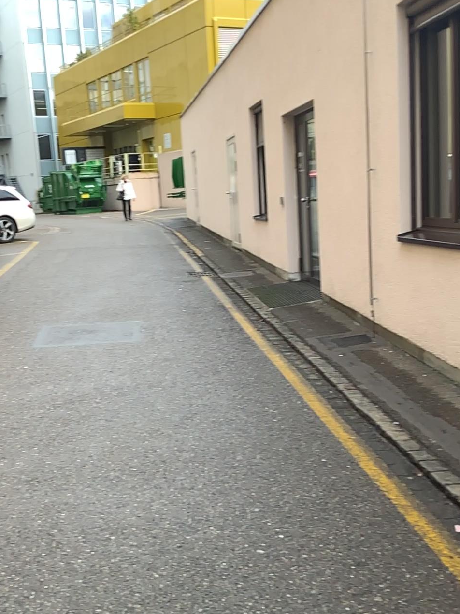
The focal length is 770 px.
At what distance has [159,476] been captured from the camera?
13.0 feet

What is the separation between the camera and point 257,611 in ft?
9.02

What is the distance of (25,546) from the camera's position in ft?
10.7

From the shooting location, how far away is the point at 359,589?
2.88m

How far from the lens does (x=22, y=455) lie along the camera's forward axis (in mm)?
4292

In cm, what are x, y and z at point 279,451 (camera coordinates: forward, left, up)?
(428, -27, -80)

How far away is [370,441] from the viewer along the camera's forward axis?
14.4 feet

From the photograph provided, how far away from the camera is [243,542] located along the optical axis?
326cm

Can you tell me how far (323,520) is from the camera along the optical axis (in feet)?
11.3

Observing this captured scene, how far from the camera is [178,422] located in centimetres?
475
